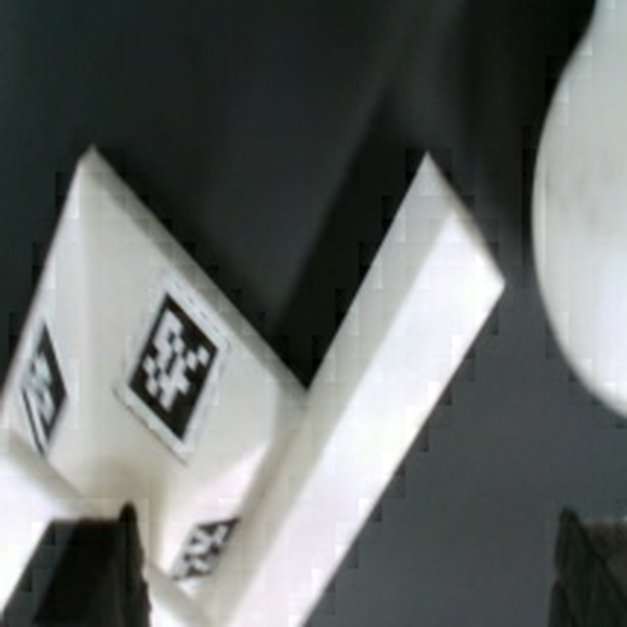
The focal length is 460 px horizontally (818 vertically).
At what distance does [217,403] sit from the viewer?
152 millimetres

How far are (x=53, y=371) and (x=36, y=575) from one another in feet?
0.277

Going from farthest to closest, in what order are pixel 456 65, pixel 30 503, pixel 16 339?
pixel 16 339 > pixel 456 65 > pixel 30 503

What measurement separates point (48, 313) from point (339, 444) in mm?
94

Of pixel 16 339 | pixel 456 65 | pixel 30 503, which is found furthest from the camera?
pixel 16 339

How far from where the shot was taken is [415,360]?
13.2 centimetres

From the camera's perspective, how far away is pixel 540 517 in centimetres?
18.6

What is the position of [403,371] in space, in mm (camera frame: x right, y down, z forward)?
(26, 9, 133)

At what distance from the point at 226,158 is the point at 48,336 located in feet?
0.209

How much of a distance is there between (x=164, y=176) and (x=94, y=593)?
9.6 cm

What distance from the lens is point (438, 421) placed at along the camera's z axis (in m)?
0.174

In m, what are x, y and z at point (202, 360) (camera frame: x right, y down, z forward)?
(-0.036, 0.009, 0.150)

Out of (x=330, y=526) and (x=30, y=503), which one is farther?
(x=330, y=526)

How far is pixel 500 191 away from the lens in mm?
151

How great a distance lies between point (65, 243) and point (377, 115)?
0.324 ft

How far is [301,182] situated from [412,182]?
0.119ft

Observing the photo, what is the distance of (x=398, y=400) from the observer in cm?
13.5

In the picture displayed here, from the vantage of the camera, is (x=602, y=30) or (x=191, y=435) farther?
(x=191, y=435)

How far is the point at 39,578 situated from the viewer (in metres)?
0.070

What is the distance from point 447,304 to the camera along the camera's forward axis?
0.127 metres

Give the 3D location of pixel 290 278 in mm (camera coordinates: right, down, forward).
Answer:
(-8, -7, 160)

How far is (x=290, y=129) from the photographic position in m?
0.147
